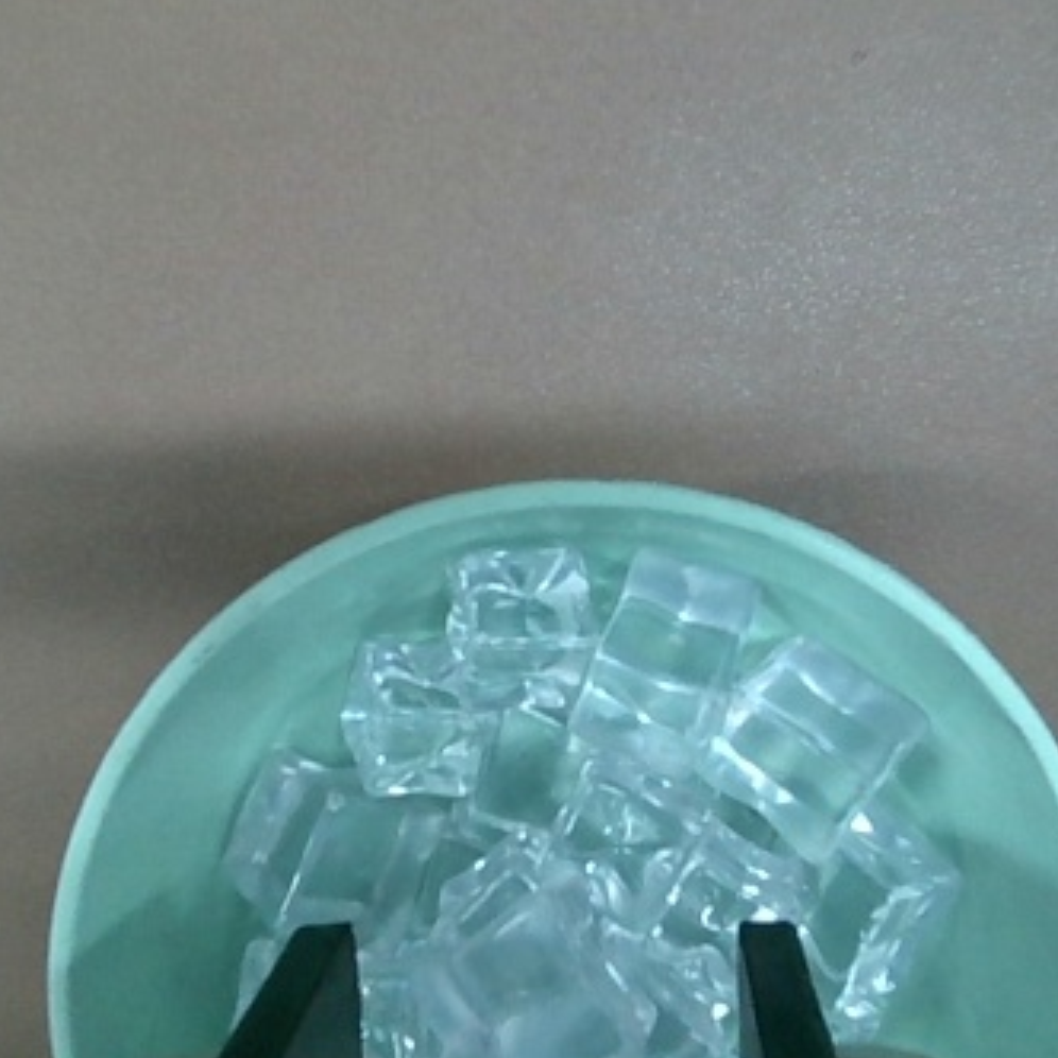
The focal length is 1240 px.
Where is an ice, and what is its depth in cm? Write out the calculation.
Position in the image: (814, 737)
Opposite edges: (755, 805), (862, 670)
Size in pixels = sqrt((862 - 755)^2 + (805 - 670)^2) = 172 px
Physical size: about 2.5 cm
Distance from the camera = focal length * physical size / size in pixels = 1240 * 2.5 / 172 = 18.0 cm
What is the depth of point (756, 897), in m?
0.18
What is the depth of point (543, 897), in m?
0.18
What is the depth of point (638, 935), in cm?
17.6
